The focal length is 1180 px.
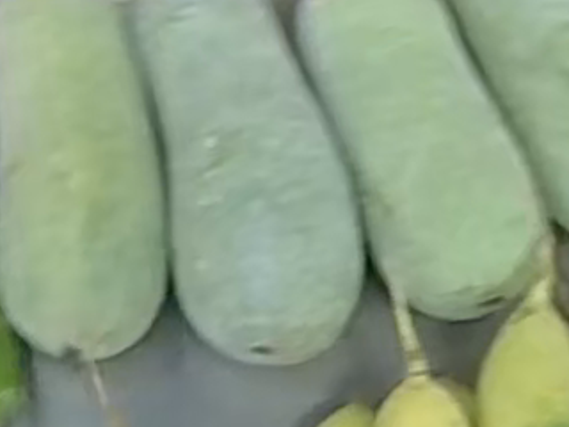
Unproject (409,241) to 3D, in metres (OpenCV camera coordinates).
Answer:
(0.071, 0.016, 0.676)

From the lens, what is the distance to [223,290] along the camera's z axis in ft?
2.162

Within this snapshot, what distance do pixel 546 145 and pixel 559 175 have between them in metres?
0.020

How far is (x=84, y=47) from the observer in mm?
714

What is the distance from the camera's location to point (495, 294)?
68.3 centimetres

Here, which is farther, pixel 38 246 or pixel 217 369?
pixel 217 369

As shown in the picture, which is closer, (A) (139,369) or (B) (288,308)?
(B) (288,308)

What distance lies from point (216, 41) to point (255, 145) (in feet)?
0.251

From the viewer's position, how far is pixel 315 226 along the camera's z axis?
2.154 feet

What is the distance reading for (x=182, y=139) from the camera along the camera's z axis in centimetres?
70.8

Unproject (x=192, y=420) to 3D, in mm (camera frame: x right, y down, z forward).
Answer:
(-57, 130, 735)

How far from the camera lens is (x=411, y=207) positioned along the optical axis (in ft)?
2.213

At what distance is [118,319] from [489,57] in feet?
0.922

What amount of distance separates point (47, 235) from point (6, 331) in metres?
0.076

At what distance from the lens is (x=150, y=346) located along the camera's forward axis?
2.413ft

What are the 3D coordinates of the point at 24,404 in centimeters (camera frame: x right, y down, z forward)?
(-15.6, 11.4, 69.5)

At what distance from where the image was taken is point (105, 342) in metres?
0.668

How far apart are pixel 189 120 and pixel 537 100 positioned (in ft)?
0.683

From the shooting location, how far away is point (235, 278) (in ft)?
2.143

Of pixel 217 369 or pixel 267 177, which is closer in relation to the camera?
pixel 267 177

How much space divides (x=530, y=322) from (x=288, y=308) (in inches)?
5.21
